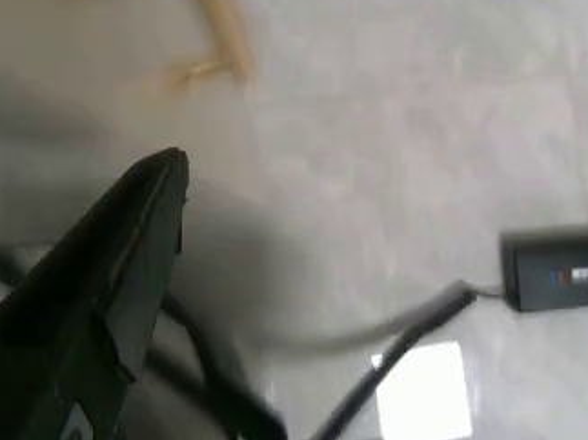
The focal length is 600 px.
**Farther one, the surface at (395,0) or the surface at (164,357)?**
surface at (395,0)

**Note to self: check how much farther the surface at (324,308) is from the camera than the surface at (144,410). Use m. Number only.**
0.236

**Compute the depth of the surface at (273,50) in camera coordinates. Use m. Number only.**
0.822

